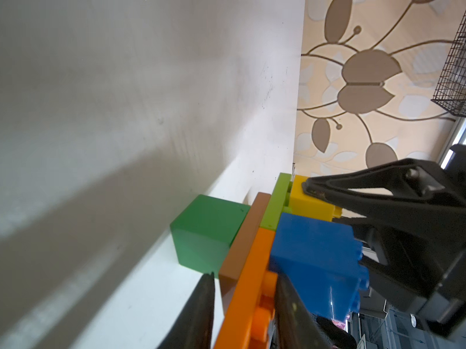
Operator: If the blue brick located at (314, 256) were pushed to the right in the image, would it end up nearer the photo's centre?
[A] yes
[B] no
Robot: B
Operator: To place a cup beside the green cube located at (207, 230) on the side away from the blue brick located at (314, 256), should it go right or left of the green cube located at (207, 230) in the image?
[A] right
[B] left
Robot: B
